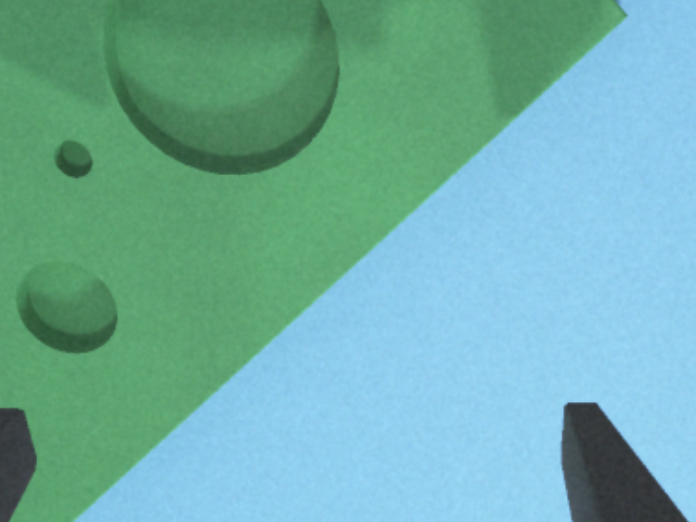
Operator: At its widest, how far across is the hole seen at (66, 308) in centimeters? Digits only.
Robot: 2.2
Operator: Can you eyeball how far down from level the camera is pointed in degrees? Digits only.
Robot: 66
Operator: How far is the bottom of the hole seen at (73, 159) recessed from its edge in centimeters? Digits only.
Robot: 0.4
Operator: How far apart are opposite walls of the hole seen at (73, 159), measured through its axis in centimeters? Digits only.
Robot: 0.8
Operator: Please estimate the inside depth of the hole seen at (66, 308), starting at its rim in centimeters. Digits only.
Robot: 0.6
